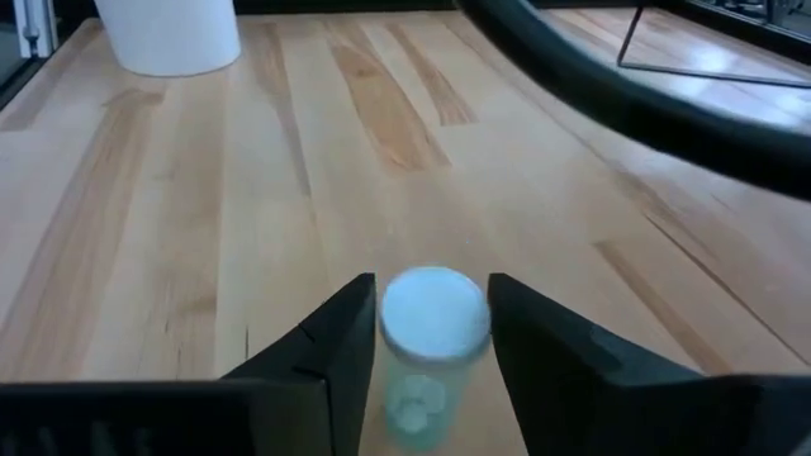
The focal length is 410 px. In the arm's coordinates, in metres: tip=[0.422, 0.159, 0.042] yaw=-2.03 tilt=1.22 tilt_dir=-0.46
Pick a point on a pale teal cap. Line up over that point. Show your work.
Pale teal cap: pixel (434, 312)
Spot straight below the gripper: (442, 294)
Error right in the image ≈ -0.004 m
Error up in the image ≈ -0.011 m
Image right, in the arm's axes = (cos(yaw), sin(yaw)) = (cos(-2.03), sin(-2.03)) = (-0.443, -0.896)
Image up, in the arm's axes = (-sin(yaw), cos(yaw)) = (0.896, -0.443)
Move = error right × image right + error up × image up = -0.004 × (-0.443, -0.896) + (-0.011) × (0.896, -0.443) = (-0.008, 0.008) m
Goal = tip + move = (0.422, 0.159) + (-0.008, 0.008) = (0.414, 0.167) m
Distance to move = √((-0.008)² + 0.008²) = 0.011 m
Already lined up (within 0.02 m)? 0.011 < 0.02, so yes
